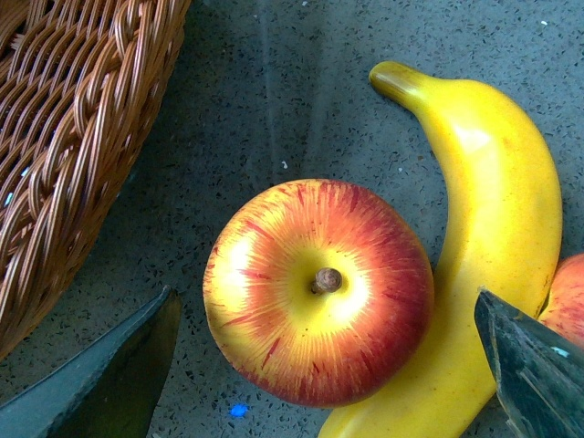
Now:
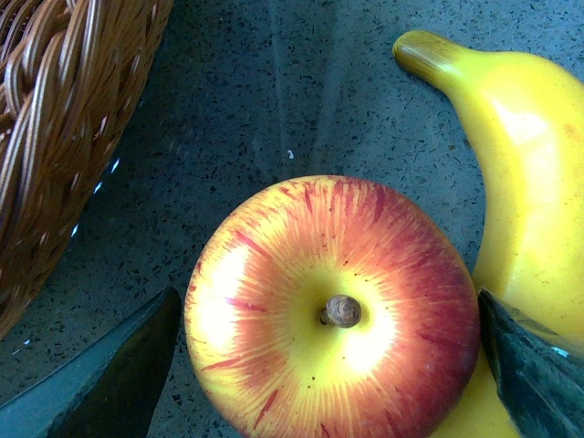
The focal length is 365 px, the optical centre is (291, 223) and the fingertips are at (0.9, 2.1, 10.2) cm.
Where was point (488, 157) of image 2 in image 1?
[448, 165]
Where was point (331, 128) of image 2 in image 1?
[319, 142]
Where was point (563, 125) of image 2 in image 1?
[502, 138]
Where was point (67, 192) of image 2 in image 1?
[98, 197]
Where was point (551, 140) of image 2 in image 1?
[493, 150]
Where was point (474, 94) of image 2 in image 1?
[435, 113]
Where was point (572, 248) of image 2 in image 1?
[509, 234]
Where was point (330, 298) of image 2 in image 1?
[318, 270]
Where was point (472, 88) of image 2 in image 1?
[433, 108]
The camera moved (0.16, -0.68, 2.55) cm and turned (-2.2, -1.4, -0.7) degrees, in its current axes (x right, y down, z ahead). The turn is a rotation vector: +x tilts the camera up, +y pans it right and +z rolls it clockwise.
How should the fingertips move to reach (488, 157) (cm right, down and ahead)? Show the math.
Same point in image 1: (448, 165)
Lens distortion: small
Without the rotation = (448, 165) rotated by (2.2, 1.4, 0.7) degrees = (461, 152)
Shift in x = 461 - 488 = -27 px
Pixels from centre = 461 - 291 = 170 px
Depth = (focal length * move right - pixels from centre * move ahead) / shift = (365 * 0.16 - 170 * 2.55) / (-27) = (58.4 - 433.5) / (-27) = -375.1 / (-27) = 13.9 cm
Right of the camera = (x - centre x) * depth / focal length = (488 - 291) * 13.9 / 365 = 7.5 cm
Down from the camera = (y - centre y) * depth / focal length = (157 - 223) * 13.9 / 365 = -2.5 cm
Offset = (right, down, depth) - fingertips = (7.5, -2.5, 13.9) - (0.9, 2.1, 10.2) = (6.6, -4.6, 3.7) cm
Between the fingers? no
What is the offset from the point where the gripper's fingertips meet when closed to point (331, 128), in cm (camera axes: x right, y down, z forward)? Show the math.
Same point in image 1: (319, 142)
Lens distortion: small
Without the rotation = (319, 142) rotated by (2.2, 1.4, 0.7) degrees = (329, 127)
Shift in x = 329 - 331 = -2 px, too small to triangulate
Estimated depth: about 15.4 cm
Right of the camera = (x - centre x) * depth / focal length = (331 - 291) * 15.4 / 365 = 1.7 cm
Down from the camera = (y - centre y) * depth / focal length = (128 - 223) * 15.4 / 365 = -4.0 cm
Offset = (right, down, depth) - fingertips = (1.7, -4.0, 15.4) - (0.9, 2.1, 10.2) = (0.8, -6.1, 5.2) cm
Between the fingers? no
